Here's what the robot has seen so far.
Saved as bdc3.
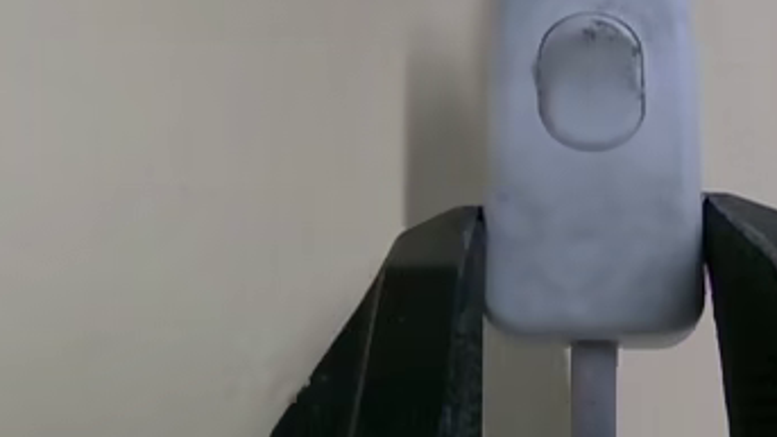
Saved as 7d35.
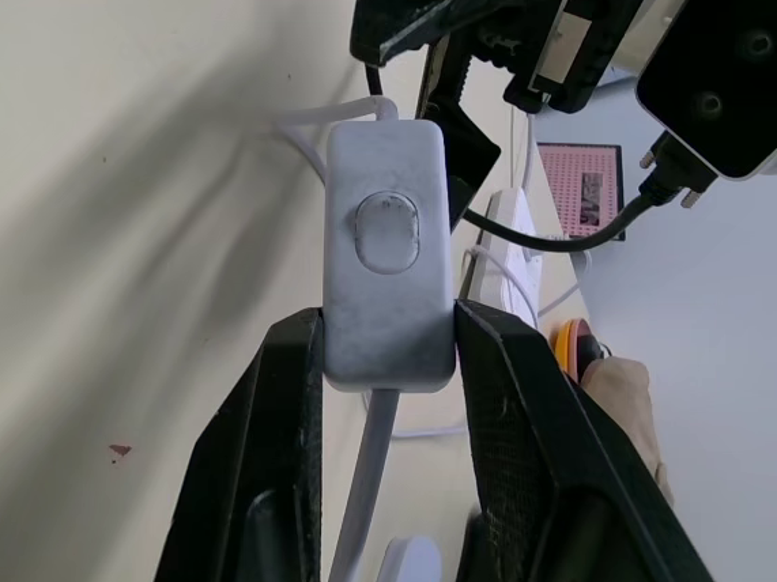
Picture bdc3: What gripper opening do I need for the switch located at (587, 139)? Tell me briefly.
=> Somewhere near 1.2 centimeters.
